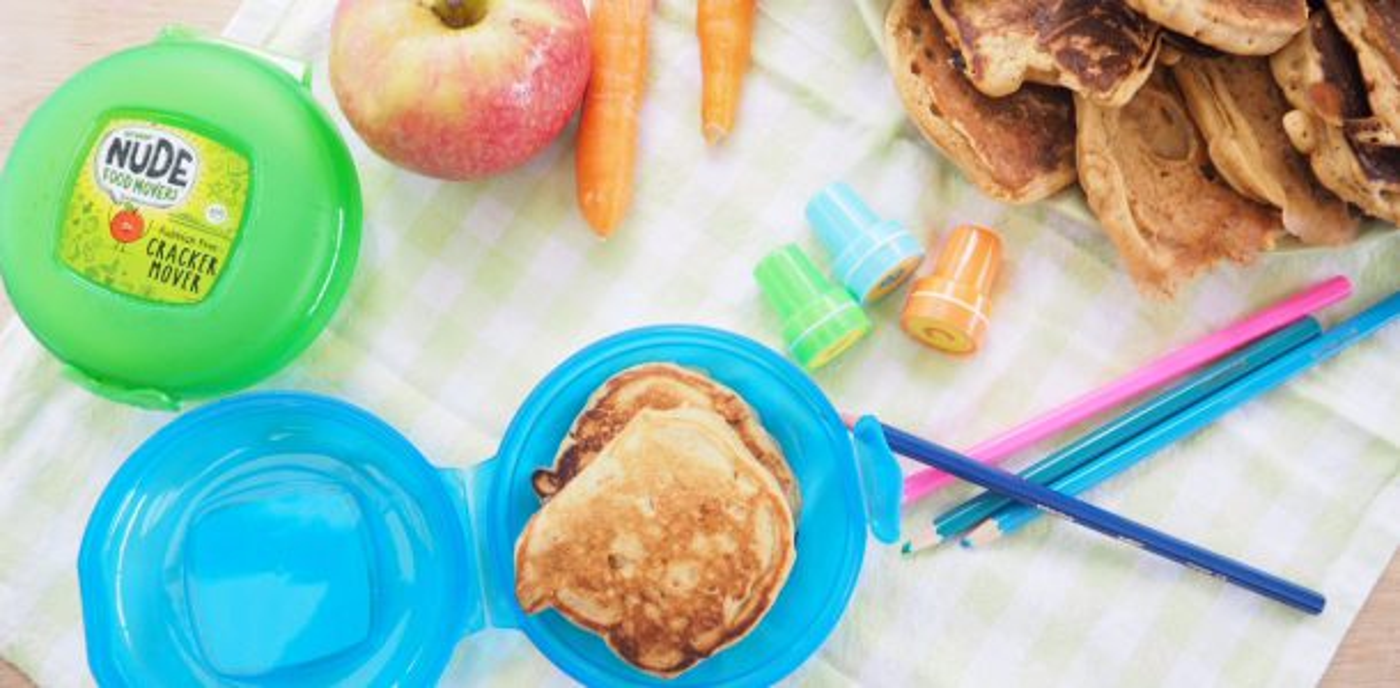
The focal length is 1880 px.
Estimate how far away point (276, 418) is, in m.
0.625
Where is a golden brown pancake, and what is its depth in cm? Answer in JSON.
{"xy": [662, 542], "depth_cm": 60.0}
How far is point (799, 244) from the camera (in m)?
0.650
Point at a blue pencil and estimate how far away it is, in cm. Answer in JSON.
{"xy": [1086, 517], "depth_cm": 62.7}
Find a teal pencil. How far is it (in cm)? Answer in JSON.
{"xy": [1121, 432], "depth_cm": 64.0}
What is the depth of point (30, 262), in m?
0.609
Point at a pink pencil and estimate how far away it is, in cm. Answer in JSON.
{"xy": [1134, 381], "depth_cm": 64.1}
